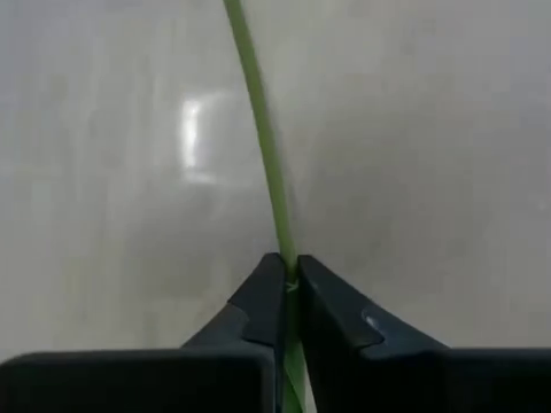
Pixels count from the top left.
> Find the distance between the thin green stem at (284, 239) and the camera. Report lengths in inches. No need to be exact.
5in
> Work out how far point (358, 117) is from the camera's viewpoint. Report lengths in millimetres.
115mm
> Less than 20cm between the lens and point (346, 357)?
yes
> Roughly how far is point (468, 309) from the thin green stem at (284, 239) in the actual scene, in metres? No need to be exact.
0.06m
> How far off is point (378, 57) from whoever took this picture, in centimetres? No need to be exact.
11cm
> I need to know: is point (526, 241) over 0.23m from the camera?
no
